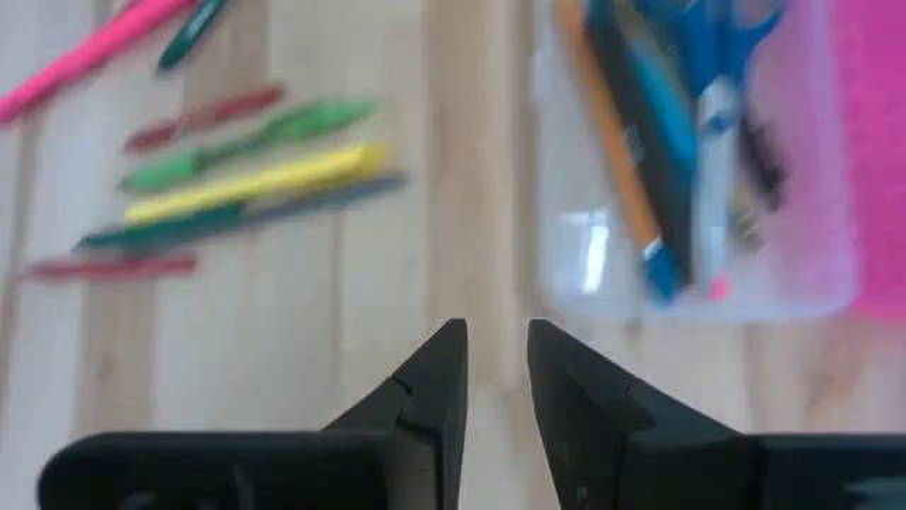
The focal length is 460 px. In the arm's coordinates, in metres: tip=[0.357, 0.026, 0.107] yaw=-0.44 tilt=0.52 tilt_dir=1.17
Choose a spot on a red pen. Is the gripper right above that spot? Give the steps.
Red pen: at (241, 106)
Spot straight below the gripper: (481, 336)
Gap right in the image ≈ -0.128 m
Gap up in the image ≈ 0.122 m
Image right, in the arm's axes = (cos(yaw), sin(yaw)) = (cos(-0.44), sin(-0.44)) = (0.905, -0.426)
Image up, in the arm's axes = (-sin(yaw), cos(yaw)) = (0.426, 0.905)
Move = gap right × image right + gap up × image up = -0.128 × (0.905, -0.426) + 0.122 × (0.426, 0.905) = (-0.064, 0.165) m
Target = tip + move = (0.357, 0.026) + (-0.064, 0.165) = (0.293, 0.191) m
Length of the move = √((-0.064)² + 0.165²) = 0.177 m
Lined up (within 0.02 m)? 0.177 ≥ 0.02, so no
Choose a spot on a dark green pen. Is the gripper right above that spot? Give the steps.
Dark green pen: at (187, 30)
Spot straight below the gripper: (481, 336)
Gap right in the image ≈ -0.158 m
Gap up in the image ≈ 0.163 m
Image right, in the arm's axes = (cos(yaw), sin(yaw)) = (cos(-0.44), sin(-0.44)) = (0.905, -0.426)
Image up, in the arm's axes = (-sin(yaw), cos(yaw)) = (0.426, 0.905)
Move = gap right × image right + gap up × image up = -0.158 × (0.905, -0.426) + 0.163 × (0.426, 0.905) = (-0.074, 0.215) m
Target = tip + move = (0.357, 0.026) + (-0.074, 0.215) = (0.283, 0.241) m
Length of the move = √((-0.074)² + 0.215²) = 0.227 m
Lined up (within 0.02 m)? 0.227 ≥ 0.02, so no
